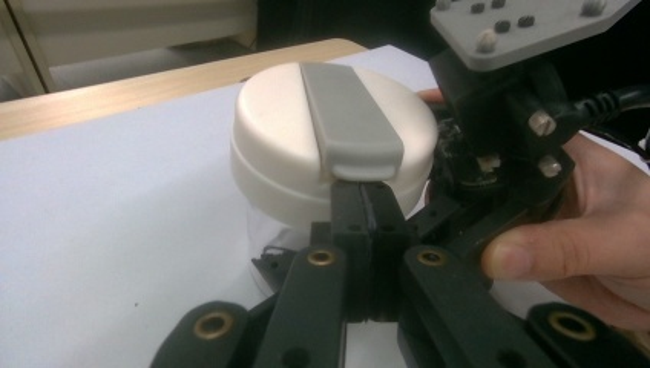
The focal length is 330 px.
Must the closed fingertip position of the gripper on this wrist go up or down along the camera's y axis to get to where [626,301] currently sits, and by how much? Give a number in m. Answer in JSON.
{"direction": "down", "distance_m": 0.039}

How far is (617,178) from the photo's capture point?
132 mm

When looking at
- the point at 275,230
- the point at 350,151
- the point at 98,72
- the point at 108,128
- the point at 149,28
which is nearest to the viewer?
the point at 350,151

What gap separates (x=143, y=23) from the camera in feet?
4.265

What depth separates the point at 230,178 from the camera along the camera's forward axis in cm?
25.8

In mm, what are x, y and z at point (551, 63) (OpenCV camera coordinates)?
(72, -38, 105)

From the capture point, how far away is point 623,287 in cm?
12.3

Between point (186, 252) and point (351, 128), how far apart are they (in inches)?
6.05

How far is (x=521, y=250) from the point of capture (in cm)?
10.6

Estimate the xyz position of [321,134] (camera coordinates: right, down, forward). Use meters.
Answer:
(-0.001, -0.014, 0.094)

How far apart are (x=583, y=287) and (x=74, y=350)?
0.231m

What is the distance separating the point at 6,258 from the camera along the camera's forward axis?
185 mm

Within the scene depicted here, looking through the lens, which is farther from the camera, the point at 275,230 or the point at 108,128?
the point at 108,128

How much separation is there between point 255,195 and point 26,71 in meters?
1.448

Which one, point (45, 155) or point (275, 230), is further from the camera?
point (45, 155)

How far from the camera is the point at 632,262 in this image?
110 millimetres

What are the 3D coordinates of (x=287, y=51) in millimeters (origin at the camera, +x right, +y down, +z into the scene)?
(-59, -207, 516)

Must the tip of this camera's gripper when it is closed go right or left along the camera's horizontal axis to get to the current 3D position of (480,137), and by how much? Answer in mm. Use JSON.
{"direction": "right", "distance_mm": 44}

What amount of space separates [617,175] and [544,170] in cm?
6.3

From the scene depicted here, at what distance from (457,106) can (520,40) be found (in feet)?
0.081

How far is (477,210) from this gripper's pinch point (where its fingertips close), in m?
0.049

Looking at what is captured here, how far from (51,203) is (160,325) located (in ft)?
0.397

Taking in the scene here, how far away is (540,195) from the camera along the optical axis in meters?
0.112

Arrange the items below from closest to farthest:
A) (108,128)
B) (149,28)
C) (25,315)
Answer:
1. (25,315)
2. (108,128)
3. (149,28)

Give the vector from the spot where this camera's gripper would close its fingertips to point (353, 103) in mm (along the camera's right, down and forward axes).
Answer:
(0, -36, 2)

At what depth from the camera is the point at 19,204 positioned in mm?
212

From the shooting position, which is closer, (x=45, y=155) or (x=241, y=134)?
(x=241, y=134)
